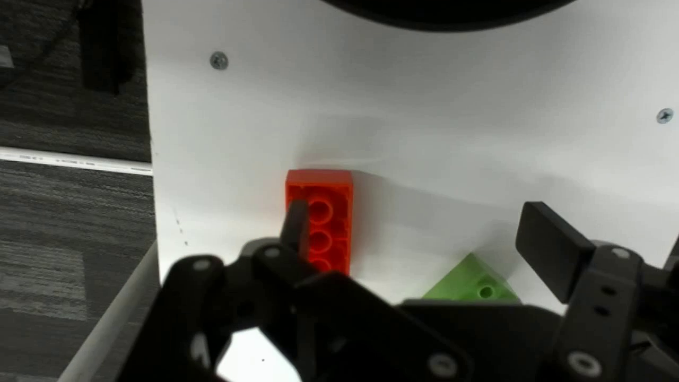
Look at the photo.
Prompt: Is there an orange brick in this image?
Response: yes

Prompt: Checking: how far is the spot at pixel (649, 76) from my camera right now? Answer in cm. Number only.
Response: 19.8

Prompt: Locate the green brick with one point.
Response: (467, 283)

